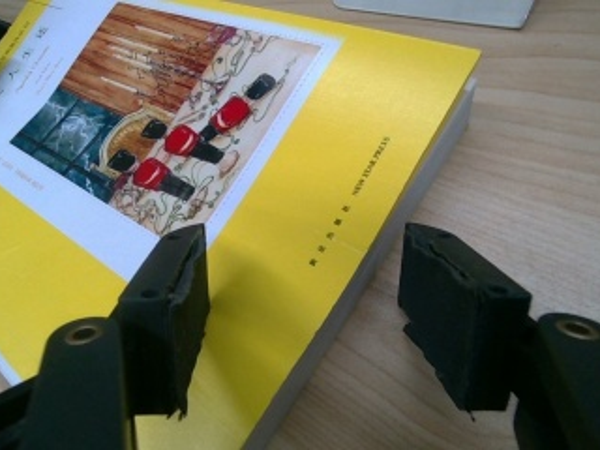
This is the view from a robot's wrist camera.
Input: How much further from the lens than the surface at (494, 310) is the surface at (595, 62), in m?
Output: The surface at (595, 62) is 0.077 meters farther back.
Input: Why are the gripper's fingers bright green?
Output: They're not green; they're black.
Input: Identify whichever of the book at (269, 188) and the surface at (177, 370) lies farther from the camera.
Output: The book at (269, 188).
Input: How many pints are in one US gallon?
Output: There are eight pints in one US gallon.
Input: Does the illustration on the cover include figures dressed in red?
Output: Yes, it shows figures with red coats.
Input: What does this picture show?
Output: A thick yellow book with an illustrated cover lies on a light wooden surface, with two black gripper fingers in the foreground.
